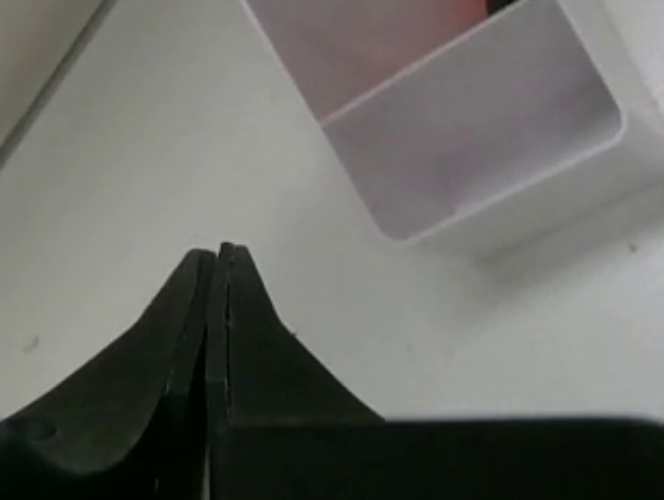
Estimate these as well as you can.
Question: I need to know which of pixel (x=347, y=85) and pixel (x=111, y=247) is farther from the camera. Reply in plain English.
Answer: I'd go with pixel (x=111, y=247).

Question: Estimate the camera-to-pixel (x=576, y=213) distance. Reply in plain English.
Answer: Its depth is about 13.2 inches.

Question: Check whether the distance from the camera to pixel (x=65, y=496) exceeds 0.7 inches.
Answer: Yes

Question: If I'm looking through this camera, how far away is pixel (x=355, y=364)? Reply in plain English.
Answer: 15.6 inches from the camera.

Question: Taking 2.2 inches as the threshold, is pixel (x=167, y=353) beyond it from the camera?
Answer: Yes

